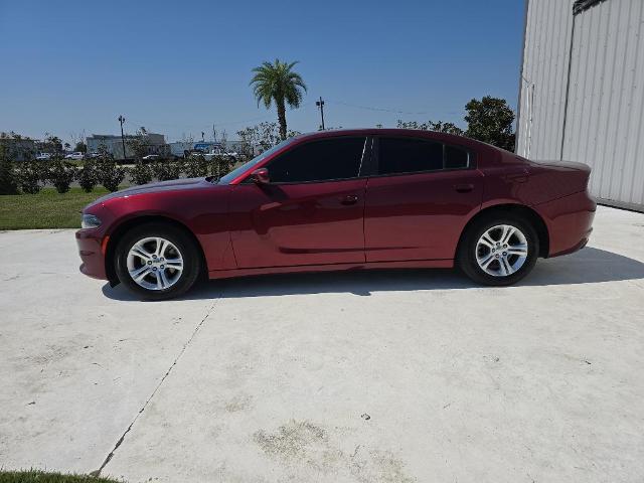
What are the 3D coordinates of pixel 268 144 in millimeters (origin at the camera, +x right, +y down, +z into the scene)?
(-3570, -6439, 29797)

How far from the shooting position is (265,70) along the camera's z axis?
3516 centimetres

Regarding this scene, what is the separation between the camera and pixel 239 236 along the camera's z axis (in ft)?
12.8

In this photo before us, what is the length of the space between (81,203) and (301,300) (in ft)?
31.6

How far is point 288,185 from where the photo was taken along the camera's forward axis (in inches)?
155

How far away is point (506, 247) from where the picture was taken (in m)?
4.07

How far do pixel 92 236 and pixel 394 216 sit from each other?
265 centimetres

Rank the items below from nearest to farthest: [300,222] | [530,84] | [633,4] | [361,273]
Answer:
1. [300,222]
2. [361,273]
3. [633,4]
4. [530,84]

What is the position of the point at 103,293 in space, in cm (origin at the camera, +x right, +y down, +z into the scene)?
(-209, 50, 430)

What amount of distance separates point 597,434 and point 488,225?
7.27 ft

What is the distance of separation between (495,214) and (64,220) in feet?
26.0

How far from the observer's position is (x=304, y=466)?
1.93 meters

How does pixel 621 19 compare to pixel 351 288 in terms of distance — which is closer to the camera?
pixel 351 288

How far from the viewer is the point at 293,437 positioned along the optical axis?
212cm

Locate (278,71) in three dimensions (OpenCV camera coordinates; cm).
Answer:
(-343, -1330, 3525)

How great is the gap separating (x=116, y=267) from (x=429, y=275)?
2.95m

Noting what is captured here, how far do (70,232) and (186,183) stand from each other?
4.28 m

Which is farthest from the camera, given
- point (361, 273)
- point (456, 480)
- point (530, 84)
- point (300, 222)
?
point (530, 84)

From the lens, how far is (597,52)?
861 centimetres

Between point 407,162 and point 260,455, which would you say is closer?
point 260,455

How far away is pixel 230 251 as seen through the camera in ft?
12.9

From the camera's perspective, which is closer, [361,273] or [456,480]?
[456,480]

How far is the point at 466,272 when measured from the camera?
4117mm
